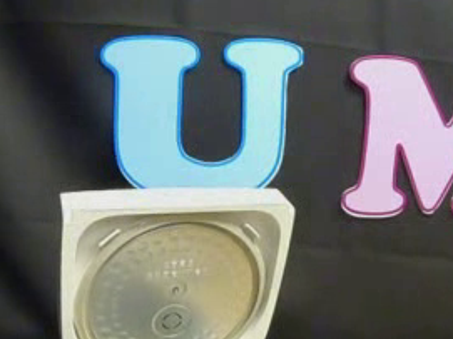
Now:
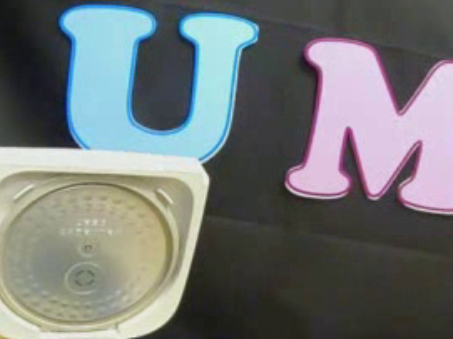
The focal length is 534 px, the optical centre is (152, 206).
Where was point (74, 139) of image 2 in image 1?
[125, 176]
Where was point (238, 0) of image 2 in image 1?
[279, 23]
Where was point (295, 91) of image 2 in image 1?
[343, 111]
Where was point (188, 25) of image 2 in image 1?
[232, 52]
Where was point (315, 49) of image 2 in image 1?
[360, 67]
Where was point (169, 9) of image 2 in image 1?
[211, 36]
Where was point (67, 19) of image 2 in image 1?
[108, 52]
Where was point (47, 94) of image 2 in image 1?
[91, 130]
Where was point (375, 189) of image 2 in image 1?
[429, 203]
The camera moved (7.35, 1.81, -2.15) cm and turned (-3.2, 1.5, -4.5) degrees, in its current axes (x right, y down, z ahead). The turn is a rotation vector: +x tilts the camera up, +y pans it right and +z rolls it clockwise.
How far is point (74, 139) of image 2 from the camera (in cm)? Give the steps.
Same point in image 1: (125, 176)
Lens distortion: too large to triangulate
Depth by eye ≈ 91.2 cm
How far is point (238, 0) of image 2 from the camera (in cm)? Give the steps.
Same point in image 1: (279, 23)
Lens distortion: too large to triangulate
Depth by eye ≈ 84.3 cm
